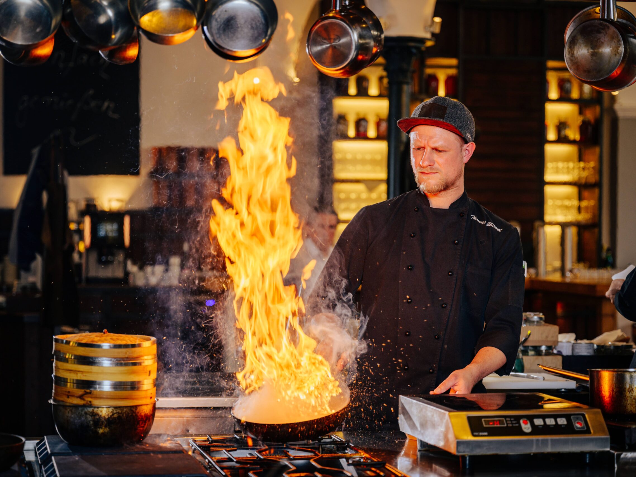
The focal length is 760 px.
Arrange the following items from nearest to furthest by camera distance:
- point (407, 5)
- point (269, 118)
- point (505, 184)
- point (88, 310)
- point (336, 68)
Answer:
point (336, 68)
point (269, 118)
point (88, 310)
point (407, 5)
point (505, 184)

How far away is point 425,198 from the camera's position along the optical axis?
252 cm

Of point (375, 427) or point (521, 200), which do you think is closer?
point (375, 427)

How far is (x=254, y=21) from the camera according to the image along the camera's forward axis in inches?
84.2

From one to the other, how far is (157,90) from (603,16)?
1733 mm

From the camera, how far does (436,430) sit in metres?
1.61

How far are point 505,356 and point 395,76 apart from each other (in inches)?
199

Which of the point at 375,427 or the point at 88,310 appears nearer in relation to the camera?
the point at 375,427

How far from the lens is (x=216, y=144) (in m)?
3.10

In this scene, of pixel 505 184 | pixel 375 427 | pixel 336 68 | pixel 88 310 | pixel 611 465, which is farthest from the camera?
pixel 505 184

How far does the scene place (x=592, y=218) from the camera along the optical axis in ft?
27.5

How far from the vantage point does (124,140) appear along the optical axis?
3.11 metres

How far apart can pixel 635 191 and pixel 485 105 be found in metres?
1.97

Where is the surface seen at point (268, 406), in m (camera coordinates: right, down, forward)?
(-0.11, 0.39, 1.78)

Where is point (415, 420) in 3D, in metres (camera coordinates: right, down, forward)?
(0.22, 0.41, 1.70)

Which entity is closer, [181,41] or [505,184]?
[181,41]

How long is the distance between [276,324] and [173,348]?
2.94 feet

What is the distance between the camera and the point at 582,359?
3.35m

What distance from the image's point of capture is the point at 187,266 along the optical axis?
9.96 feet

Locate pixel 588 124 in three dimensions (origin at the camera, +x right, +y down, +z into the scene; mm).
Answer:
(2967, -1256, 8342)

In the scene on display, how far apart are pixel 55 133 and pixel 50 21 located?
2.54 meters

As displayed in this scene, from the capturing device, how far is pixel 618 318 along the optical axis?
6823mm

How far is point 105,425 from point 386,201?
1.33m
